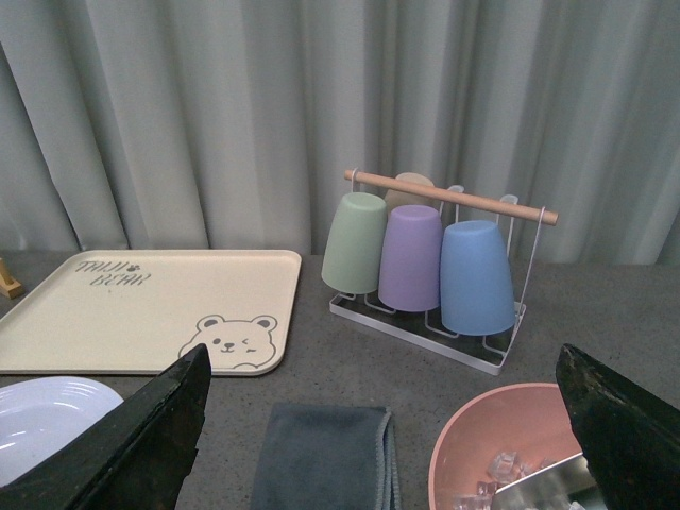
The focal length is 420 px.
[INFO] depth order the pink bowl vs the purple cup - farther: purple cup
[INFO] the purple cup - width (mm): 64
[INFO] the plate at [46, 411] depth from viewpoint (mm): 413
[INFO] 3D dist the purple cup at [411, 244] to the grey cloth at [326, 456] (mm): 225
